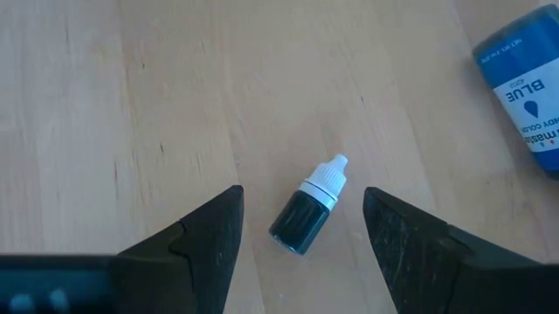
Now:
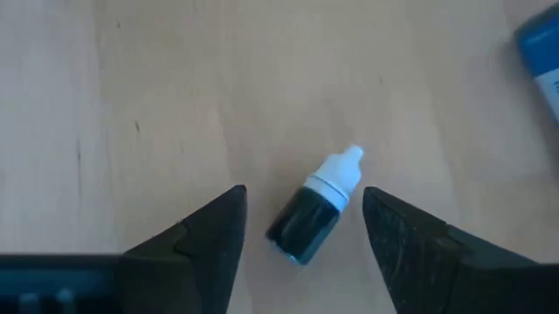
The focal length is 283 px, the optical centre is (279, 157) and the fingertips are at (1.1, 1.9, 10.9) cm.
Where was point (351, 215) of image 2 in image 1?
[341, 213]
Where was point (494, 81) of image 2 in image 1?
[459, 93]
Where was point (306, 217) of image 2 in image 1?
[301, 215]
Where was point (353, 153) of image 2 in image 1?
[339, 161]
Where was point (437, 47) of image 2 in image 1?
[407, 66]
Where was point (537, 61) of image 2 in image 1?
[493, 76]
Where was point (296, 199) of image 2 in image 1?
[293, 200]
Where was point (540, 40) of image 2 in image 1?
[491, 59]
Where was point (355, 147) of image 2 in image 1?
[341, 156]
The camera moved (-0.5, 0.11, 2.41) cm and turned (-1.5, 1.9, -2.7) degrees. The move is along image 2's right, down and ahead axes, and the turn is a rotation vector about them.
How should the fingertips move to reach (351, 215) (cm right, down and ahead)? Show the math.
Match in image 1: (341, 213)
Lens distortion: small
Without the rotation = (341, 213) rotated by (1.5, -1.9, 2.7) degrees = (328, 208)
Parallax in x = 328 - 351 = -23 px
Pixels from centre = 328 - 279 = 49 px
Depth = (focal length * move right - pixels from centre * move ahead) / parallax = (283 * (-0.5) - 49 * 2.41) / (-23) = (-141.5 - 118.09) / (-23) = -259.59 / (-23) = 11.3 cm
Right of the camera = (x - centre x) * depth / focal length = (351 - 279) * 11.3 / 283 = 2.9 cm
Down from the camera = (y - centre y) * depth / focal length = (215 - 157) * 11.3 / 283 = 2.3 cm
From the fingertips = (right, down, depth) - fingertips = (2.9, 2.3, 11.3) - (1.1, 1.9, 10.9) = (1.8, 0.4, 0.4) cm
Would closing now pinch that exact spot? yes
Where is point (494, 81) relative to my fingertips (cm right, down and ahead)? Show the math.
Match in image 1: (459, 93)
Lens distortion: small
Without the rotation = (459, 93) rotated by (1.5, -1.9, 2.7) degrees = (450, 95)
Parallax in x = 450 - 494 = -44 px
Pixels from centre = 450 - 279 = 171 px
Depth = (focal length * move right - pixels from centre * move ahead) / parallax = (283 * (-0.5) - 171 * 2.41) / (-44) = (-141.5 - 412.11) / (-44) = -553.61 / (-44) = 12.6 cm
Right of the camera = (x - centre x) * depth / focal length = (494 - 279) * 12.6 / 283 = 9.6 cm
Down from the camera = (y - centre y) * depth / focal length = (81 - 157) * 12.6 / 283 = -3.4 cm
From the fingertips = (right, down, depth) - fingertips = (9.6, -3.4, 12.6) - (1.1, 1.9, 10.9) = (8.5, -5.3, 1.7) cm
Would closing now pinch that exact spot? no
